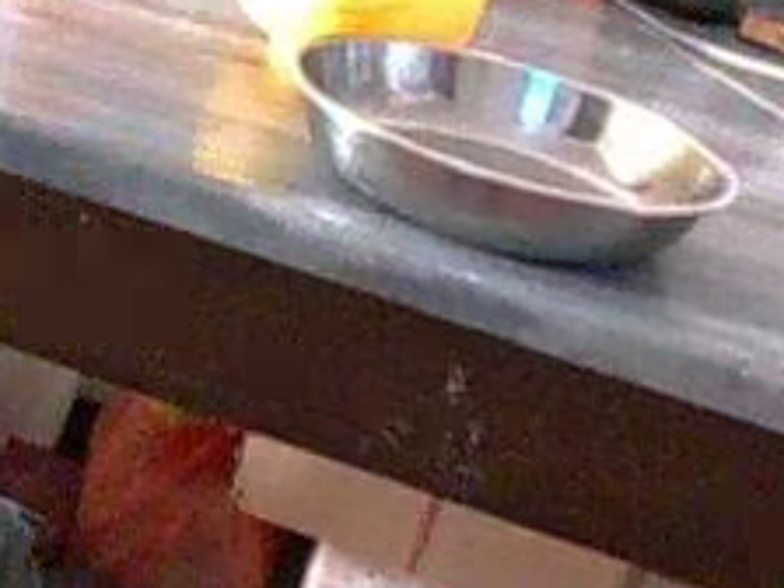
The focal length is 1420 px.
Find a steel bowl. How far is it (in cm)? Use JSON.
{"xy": [610, 169], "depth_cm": 51.5}
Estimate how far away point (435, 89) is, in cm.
52.7
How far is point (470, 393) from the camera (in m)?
0.488
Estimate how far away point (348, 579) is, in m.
1.046
